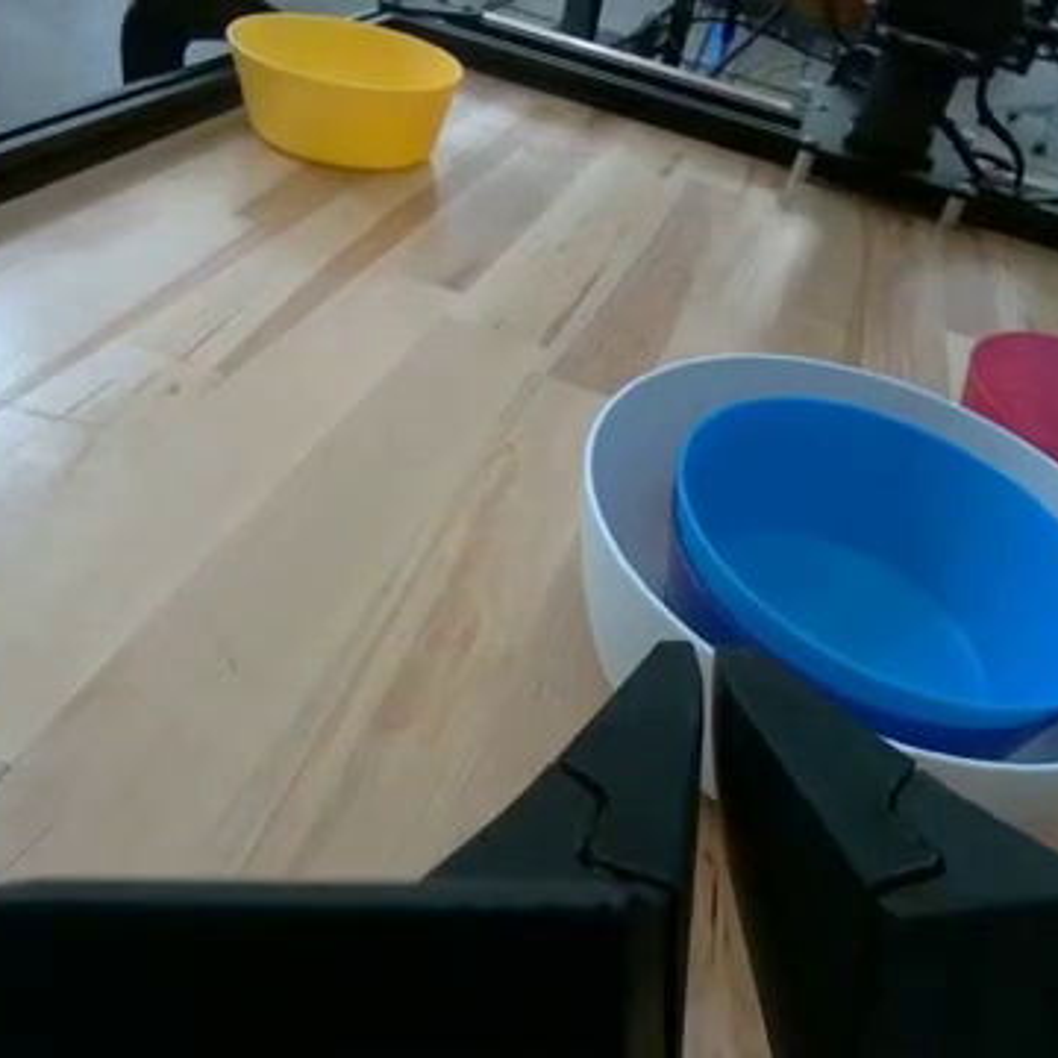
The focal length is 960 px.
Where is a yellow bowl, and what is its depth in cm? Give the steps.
Position in the image: (318, 89)
Edge pixels: (239, 71), (443, 112)
Span in pixels = √((443 - 239)² + (112 - 71)²) = 208 px
Physical span ≈ 10.4 cm
Distance = focal length × physical span / span in pixels = 960 × 10.4 / 208 = 48.0 cm
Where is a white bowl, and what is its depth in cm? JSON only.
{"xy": [1033, 783], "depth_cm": 19.2}
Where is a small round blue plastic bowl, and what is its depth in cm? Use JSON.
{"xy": [883, 562], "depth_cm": 30.7}
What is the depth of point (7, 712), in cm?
21.6
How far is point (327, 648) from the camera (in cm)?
25.2
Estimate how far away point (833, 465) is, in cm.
30.2
